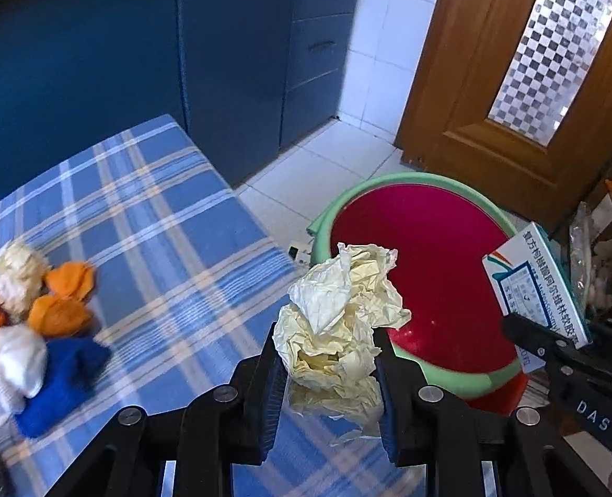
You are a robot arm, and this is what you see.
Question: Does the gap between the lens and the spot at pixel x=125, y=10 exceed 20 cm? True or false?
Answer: true

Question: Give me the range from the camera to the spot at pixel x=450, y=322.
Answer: 42.1 cm

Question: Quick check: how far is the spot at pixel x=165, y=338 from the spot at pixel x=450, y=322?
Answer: 37.8 cm

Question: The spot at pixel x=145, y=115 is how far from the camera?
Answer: 58.0 cm

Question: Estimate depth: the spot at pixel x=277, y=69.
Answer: 85.2 cm

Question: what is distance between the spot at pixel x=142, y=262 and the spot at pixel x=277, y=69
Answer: 82.8 cm

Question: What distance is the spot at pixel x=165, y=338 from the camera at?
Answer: 19.4 cm

